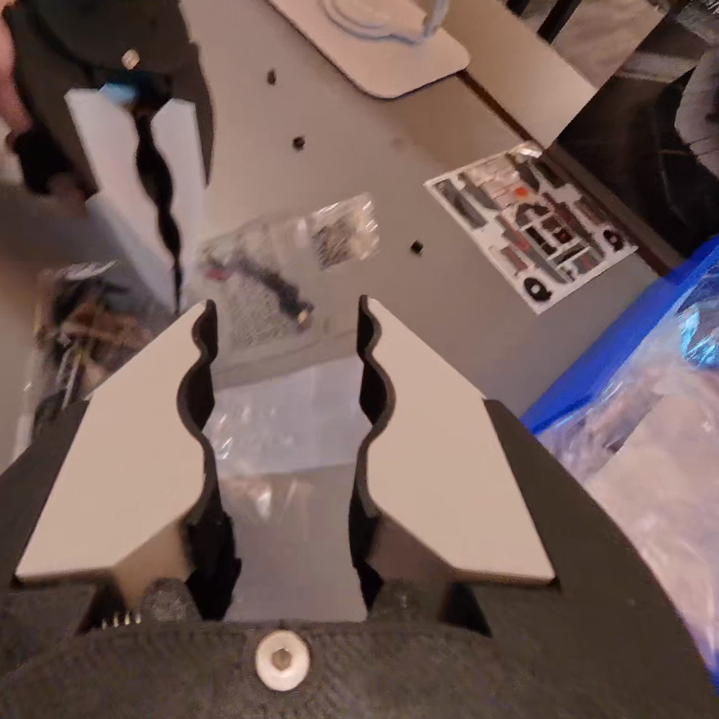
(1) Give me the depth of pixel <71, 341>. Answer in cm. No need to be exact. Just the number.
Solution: 24
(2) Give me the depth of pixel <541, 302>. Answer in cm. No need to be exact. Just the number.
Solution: 40
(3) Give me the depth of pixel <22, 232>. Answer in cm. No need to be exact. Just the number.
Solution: 26
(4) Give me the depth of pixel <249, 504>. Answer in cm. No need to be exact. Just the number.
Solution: 25
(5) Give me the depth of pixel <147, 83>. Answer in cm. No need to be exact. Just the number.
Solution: 20
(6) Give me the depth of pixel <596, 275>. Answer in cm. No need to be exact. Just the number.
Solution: 44
